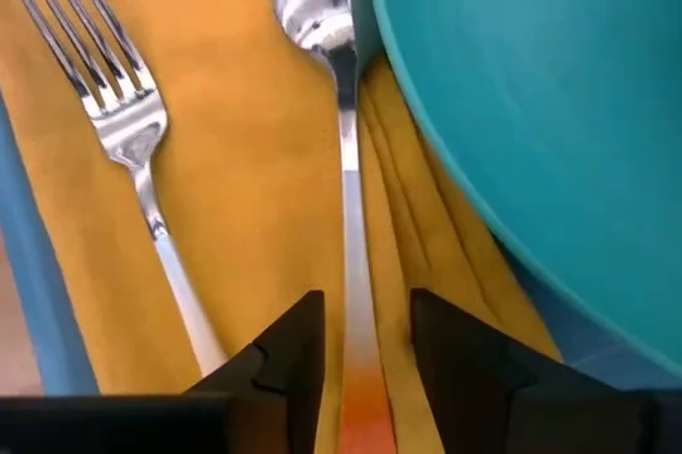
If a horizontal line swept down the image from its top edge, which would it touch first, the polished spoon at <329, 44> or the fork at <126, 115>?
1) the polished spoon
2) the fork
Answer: 1) the polished spoon
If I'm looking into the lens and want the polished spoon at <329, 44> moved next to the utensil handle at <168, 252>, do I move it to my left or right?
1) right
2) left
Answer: 1) right
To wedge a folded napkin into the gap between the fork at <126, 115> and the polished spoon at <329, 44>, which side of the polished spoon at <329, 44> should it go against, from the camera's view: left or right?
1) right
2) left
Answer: 2) left
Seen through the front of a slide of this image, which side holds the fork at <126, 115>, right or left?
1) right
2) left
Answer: 2) left
